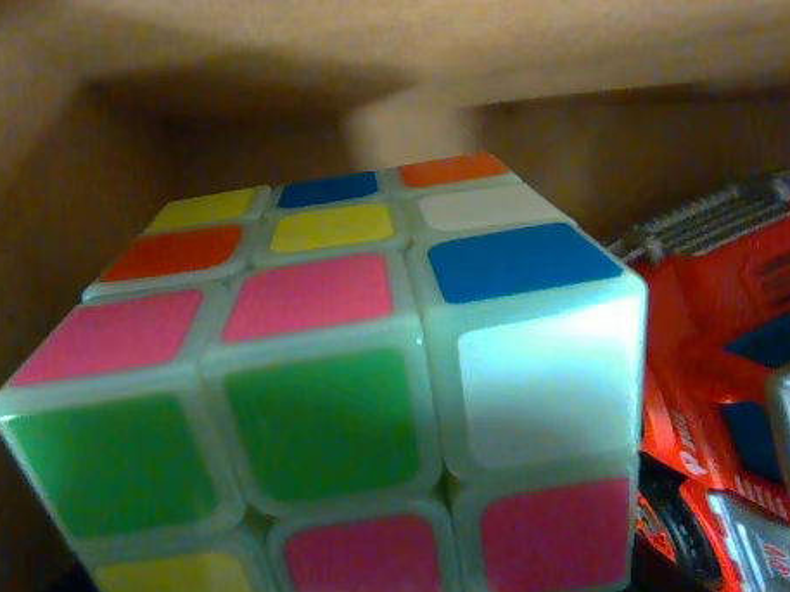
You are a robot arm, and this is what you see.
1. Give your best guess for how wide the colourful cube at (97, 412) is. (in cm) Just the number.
1.8
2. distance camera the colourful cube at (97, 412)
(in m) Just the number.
0.049
